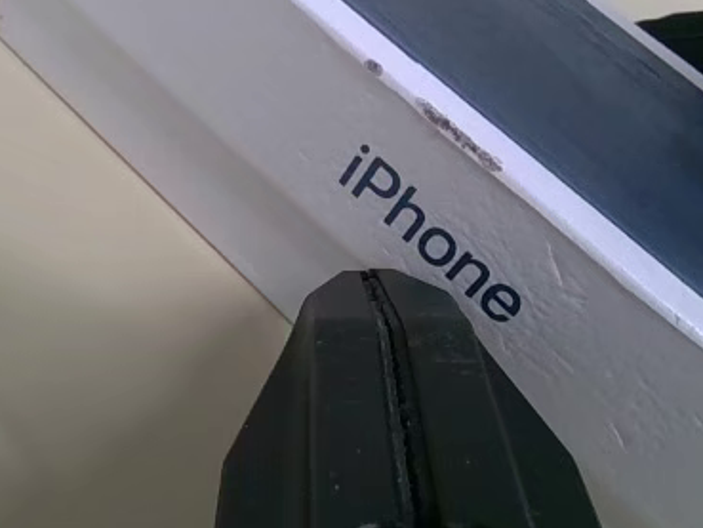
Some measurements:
distant one of the surface at x=642, y=408, the white box @ x=100, y=92	white box @ x=100, y=92
the surface at x=275, y=63 depth value (cm)	10
camera range to the surface at x=338, y=233 (cm)	10
